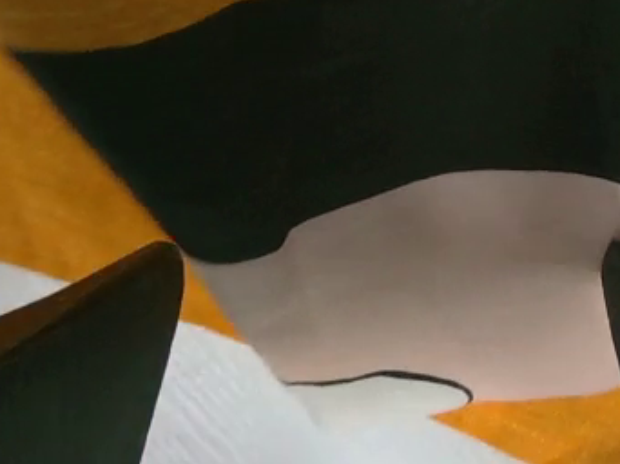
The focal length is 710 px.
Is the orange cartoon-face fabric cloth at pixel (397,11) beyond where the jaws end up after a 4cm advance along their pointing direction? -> No
